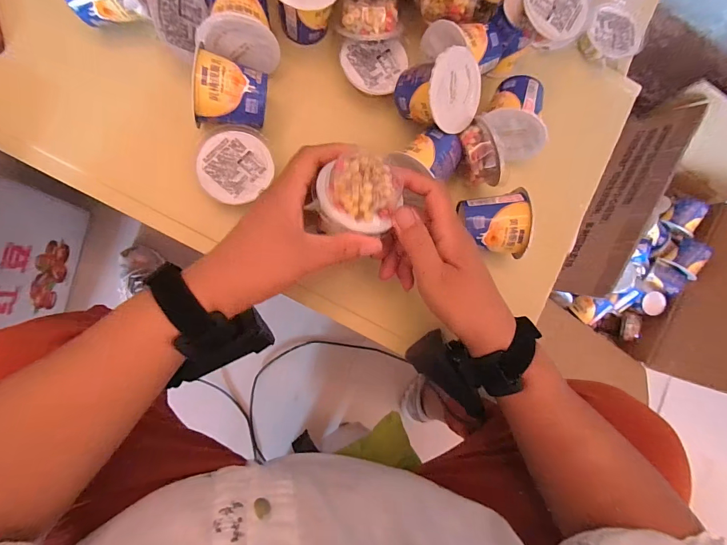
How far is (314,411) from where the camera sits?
74.2 cm

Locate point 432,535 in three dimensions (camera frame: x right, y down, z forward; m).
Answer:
(0.043, 0.162, 0.217)

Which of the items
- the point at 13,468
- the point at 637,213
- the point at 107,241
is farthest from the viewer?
the point at 107,241

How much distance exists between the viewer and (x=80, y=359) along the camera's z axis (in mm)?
225

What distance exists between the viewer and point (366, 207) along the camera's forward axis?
25.7cm

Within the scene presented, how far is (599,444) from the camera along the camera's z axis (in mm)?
261

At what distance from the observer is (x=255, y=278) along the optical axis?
0.786 feet

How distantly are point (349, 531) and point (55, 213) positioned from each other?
0.684 meters

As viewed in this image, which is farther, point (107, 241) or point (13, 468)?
point (107, 241)

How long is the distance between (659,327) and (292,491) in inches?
29.78

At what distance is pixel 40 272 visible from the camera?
0.589 metres

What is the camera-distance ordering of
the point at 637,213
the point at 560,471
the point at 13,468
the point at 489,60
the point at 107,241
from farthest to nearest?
the point at 107,241 → the point at 637,213 → the point at 489,60 → the point at 560,471 → the point at 13,468

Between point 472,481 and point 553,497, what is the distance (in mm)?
154

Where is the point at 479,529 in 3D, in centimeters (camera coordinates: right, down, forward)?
(7.9, 17.6, 24.2)

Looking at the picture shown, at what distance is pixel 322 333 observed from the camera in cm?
76.9

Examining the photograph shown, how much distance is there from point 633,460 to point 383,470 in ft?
0.616

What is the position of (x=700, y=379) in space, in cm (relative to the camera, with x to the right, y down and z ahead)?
(57.2, 18.2, 59.9)

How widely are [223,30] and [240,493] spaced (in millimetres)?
365

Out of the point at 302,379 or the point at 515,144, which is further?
the point at 302,379

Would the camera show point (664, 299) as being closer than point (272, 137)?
No

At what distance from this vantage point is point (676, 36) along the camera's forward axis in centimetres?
71.3

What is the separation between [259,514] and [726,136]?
2.979ft

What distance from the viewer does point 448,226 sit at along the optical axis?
0.269m
